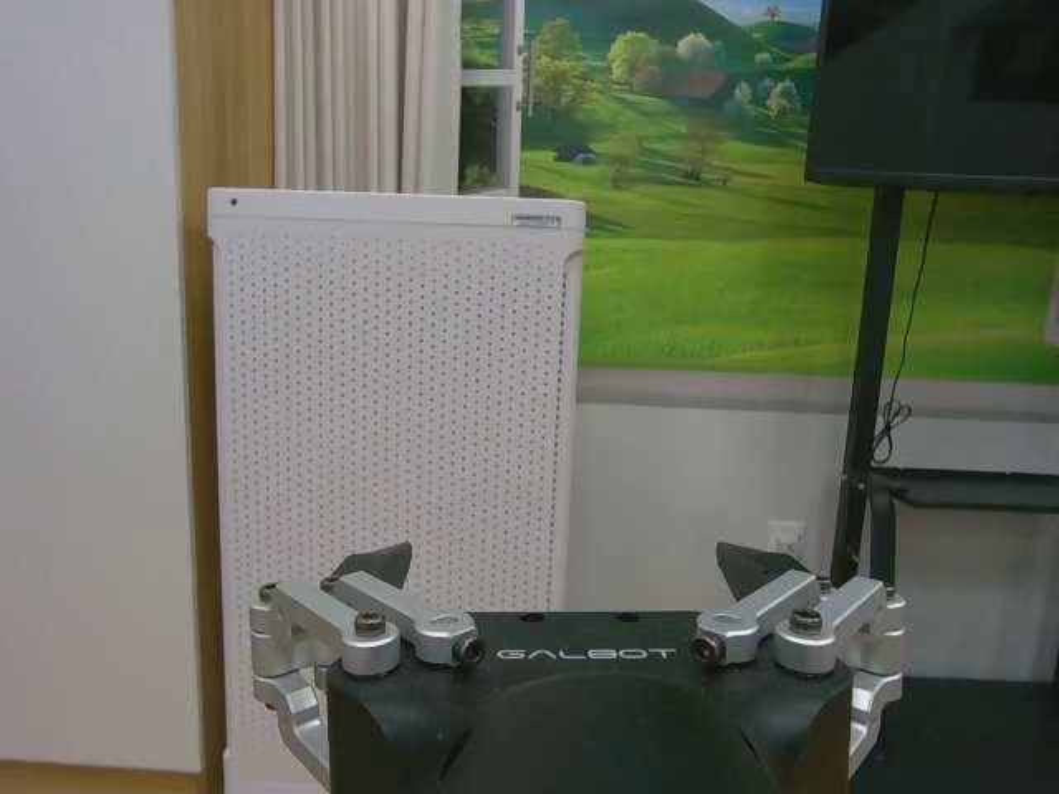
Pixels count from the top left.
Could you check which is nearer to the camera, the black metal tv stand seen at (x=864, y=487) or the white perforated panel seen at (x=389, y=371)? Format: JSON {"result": "white perforated panel"}
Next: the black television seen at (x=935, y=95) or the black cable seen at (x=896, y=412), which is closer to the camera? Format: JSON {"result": "black television"}
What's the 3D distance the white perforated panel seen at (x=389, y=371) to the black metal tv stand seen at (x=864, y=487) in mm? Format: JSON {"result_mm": 960}
